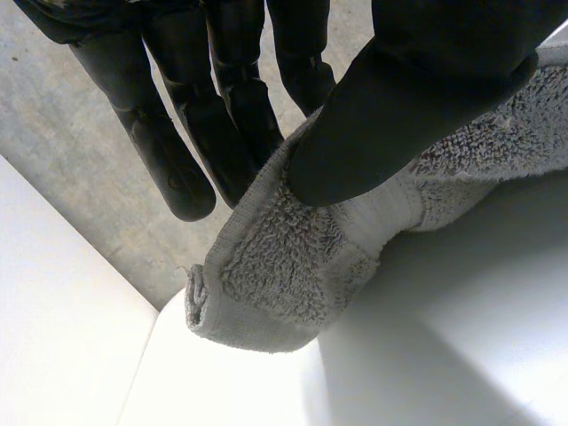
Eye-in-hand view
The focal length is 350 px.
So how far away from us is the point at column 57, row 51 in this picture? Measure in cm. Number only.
56.0

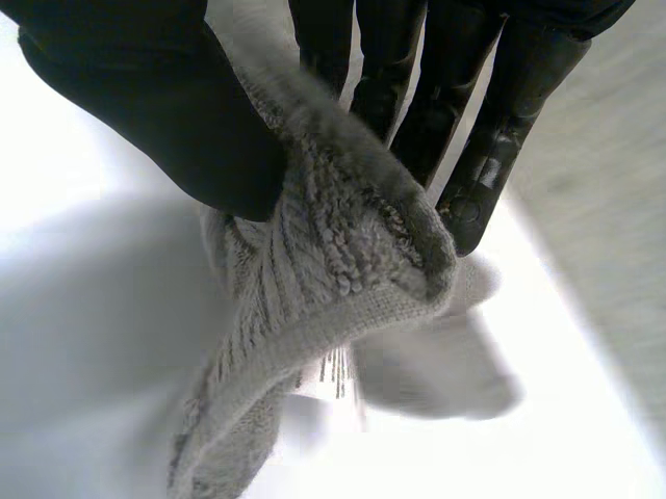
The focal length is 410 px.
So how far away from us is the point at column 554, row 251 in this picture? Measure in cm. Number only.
60.0

